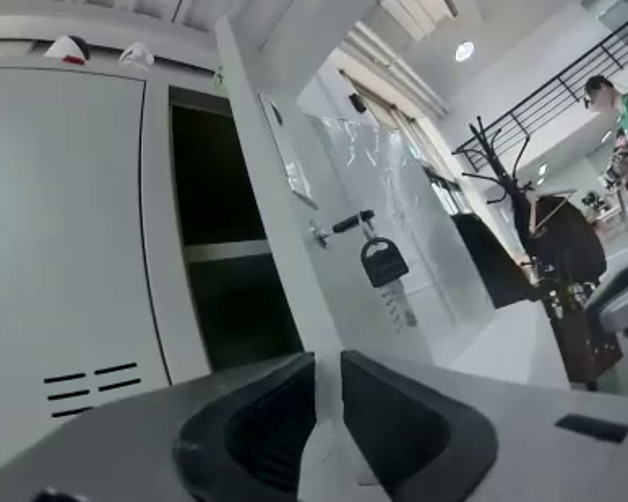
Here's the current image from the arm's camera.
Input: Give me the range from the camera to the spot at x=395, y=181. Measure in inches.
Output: Roughly 24.9in from the viewpoint.
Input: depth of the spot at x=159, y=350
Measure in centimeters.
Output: Around 15.9cm.
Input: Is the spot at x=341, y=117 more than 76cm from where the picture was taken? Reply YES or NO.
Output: YES
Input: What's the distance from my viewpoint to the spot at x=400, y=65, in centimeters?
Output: Roughly 385.2cm.
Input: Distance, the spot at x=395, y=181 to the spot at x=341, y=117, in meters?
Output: Close to 1.359m.
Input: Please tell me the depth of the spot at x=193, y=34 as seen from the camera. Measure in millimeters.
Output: Somewhere near 885mm.
